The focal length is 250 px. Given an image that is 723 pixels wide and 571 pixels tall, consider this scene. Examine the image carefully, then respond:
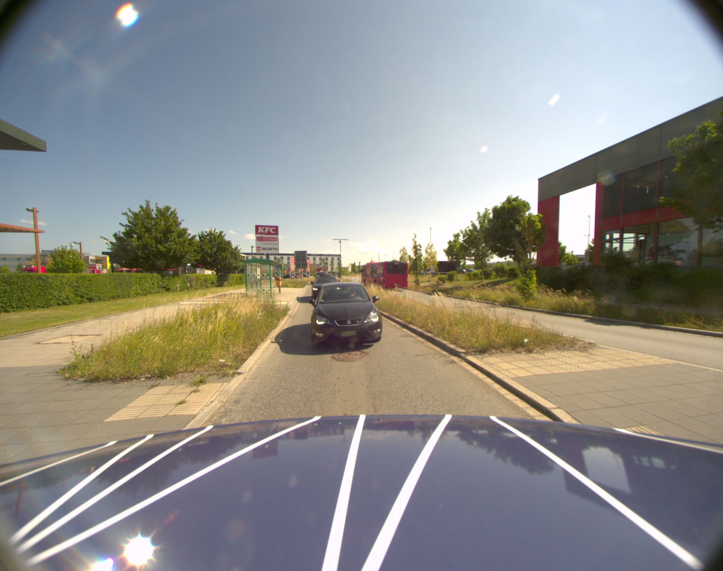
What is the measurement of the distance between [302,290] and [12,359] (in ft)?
67.5

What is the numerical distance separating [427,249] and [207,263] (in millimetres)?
31658

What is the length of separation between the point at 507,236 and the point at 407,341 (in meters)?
20.2

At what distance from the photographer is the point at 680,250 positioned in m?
18.3

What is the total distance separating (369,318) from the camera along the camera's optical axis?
5.76 m

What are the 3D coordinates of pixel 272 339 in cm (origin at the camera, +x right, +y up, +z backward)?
(-248, -140, -697)

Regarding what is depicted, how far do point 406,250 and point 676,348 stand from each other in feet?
161

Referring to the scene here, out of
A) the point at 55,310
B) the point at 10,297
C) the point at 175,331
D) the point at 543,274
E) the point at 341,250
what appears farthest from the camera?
the point at 341,250

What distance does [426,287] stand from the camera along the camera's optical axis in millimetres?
26681

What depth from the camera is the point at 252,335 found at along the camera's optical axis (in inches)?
245

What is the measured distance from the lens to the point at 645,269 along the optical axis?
49.1ft

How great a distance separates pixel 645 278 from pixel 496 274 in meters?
19.0

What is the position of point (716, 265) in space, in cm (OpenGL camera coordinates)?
(2290, 146, -1646)

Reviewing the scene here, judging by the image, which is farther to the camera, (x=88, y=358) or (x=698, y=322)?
(x=698, y=322)

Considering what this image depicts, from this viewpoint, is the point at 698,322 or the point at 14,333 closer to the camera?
the point at 14,333

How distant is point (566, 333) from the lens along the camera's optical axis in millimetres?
7402

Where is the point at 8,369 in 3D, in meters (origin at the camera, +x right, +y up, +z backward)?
(-6.26, -1.43, -4.48)

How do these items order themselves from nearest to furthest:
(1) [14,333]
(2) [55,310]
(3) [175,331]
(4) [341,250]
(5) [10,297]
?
(3) [175,331] → (1) [14,333] → (5) [10,297] → (2) [55,310] → (4) [341,250]

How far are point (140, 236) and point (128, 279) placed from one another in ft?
14.1

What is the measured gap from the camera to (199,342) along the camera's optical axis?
19.1ft

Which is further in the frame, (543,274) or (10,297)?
(543,274)

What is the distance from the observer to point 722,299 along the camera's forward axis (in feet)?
37.0

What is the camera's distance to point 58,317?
904cm
